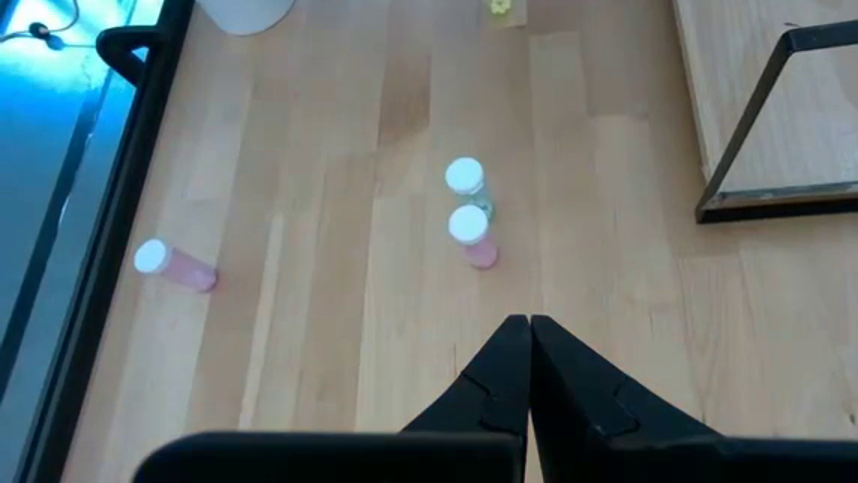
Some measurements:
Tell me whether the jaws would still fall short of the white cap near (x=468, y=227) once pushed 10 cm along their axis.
Yes.
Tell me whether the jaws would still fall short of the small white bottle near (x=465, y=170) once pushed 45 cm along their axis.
No.
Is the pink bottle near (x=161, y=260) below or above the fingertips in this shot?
Above.
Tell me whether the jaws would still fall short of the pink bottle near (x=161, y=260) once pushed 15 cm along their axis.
Yes.
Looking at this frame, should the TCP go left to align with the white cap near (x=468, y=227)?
Yes.
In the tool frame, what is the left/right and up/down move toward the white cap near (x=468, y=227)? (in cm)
Left 2.1 cm / down 3.6 cm.
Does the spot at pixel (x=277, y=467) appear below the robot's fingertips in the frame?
Yes.
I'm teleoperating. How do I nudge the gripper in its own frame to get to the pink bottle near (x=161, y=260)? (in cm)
Left 25.2 cm / down 6.9 cm / forward 23.9 cm.
